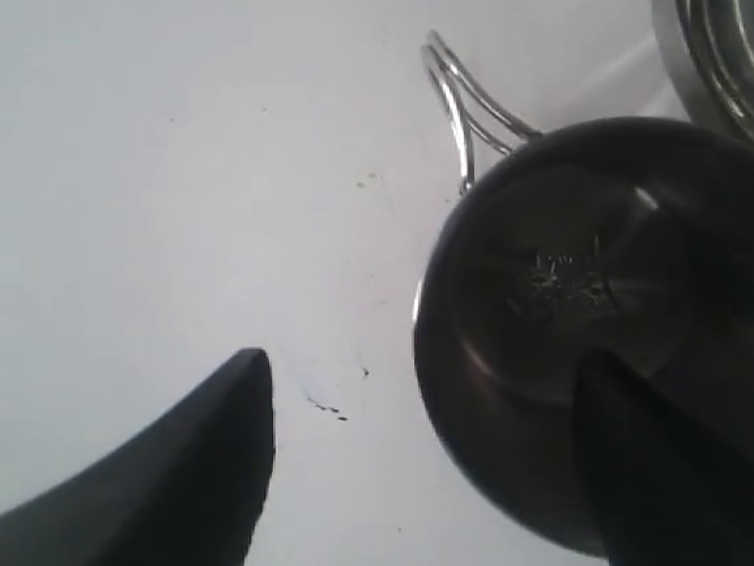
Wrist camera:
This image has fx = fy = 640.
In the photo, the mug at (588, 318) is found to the right of the gripper.
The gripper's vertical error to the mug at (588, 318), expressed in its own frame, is 0.024 m down.
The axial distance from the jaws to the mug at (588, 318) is 0.072 m.
